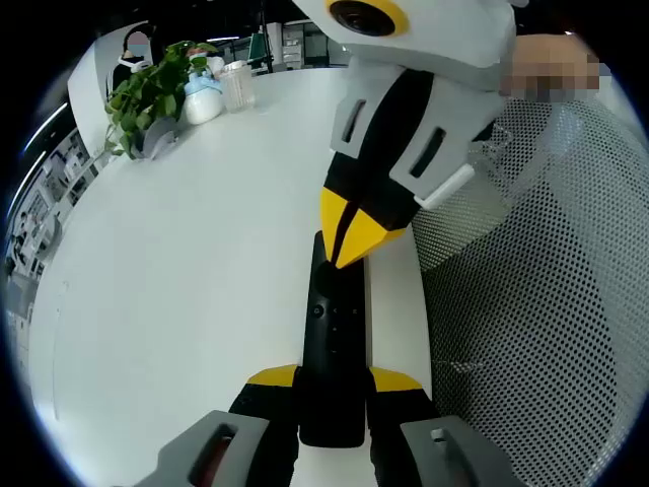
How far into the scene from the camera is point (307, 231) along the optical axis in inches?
7.30

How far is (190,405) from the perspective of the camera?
10.3 cm

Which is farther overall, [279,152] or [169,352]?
[279,152]

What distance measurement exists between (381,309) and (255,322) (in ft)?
0.300

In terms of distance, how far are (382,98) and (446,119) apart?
0.116 ft

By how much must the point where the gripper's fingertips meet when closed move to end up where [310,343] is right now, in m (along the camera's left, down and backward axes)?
(0.013, 0.001, -0.001)

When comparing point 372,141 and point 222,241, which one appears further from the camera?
point 222,241

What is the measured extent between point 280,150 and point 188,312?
23.9 centimetres

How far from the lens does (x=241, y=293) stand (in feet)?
0.505

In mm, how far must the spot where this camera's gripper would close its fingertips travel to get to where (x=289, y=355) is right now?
32

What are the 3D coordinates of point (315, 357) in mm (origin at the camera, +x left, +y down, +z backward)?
(11, 56, -114)

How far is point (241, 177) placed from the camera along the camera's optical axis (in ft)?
0.774

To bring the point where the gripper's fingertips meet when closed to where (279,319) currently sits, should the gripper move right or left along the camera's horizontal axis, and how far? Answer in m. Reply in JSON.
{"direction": "left", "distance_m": 0.037}

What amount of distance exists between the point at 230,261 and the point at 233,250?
12mm

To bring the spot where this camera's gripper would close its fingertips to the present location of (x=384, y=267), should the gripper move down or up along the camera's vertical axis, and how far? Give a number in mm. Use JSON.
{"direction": "up", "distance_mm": 45}

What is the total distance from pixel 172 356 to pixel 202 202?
17.6 centimetres

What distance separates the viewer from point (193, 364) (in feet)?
0.397

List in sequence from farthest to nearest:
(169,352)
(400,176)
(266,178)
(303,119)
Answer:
(303,119)
(266,178)
(169,352)
(400,176)

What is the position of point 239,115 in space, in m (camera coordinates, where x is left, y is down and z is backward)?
(0.232, -0.352, -0.392)

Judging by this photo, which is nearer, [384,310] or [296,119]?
[384,310]

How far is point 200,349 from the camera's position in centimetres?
12.8

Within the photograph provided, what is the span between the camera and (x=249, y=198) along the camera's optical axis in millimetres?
212

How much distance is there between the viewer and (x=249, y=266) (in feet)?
0.549

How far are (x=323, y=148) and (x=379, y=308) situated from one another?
229 mm

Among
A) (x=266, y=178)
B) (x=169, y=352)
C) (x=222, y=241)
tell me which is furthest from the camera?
(x=266, y=178)

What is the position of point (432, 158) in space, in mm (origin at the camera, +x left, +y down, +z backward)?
(-40, -42, -75)

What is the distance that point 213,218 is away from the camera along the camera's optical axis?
0.650 ft
